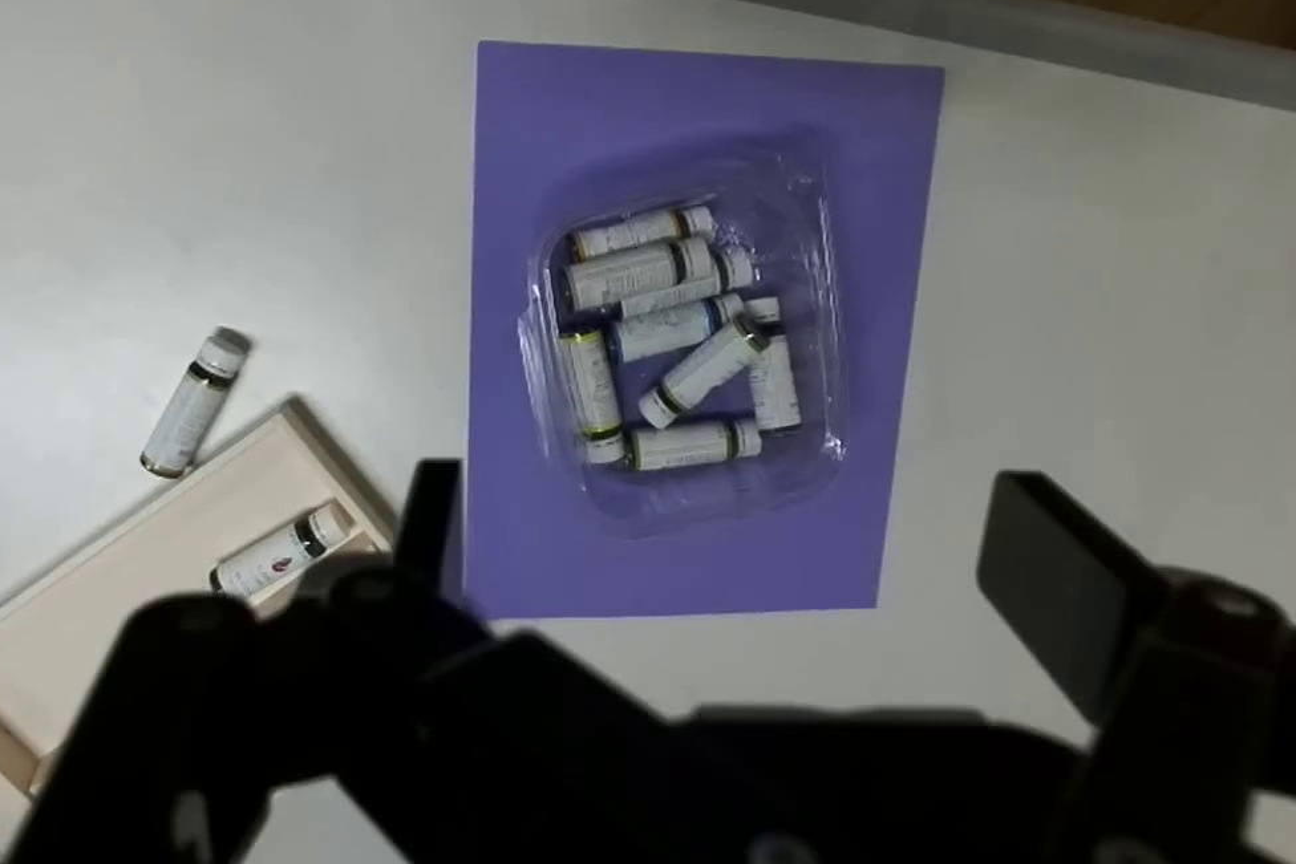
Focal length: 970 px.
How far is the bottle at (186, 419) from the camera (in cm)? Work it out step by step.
Real size ~ 8.9 cm
Edges: (158, 474), (233, 330)
Apparent size = sqrt((233 - 158)**2 + (474 - 330)**2) = 162 px
Depth = focal length * real size / apparent size = 970 * 8.9 / 162 = 53.3 cm
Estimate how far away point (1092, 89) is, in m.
0.561
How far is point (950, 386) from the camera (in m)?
0.594
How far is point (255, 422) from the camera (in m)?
0.541
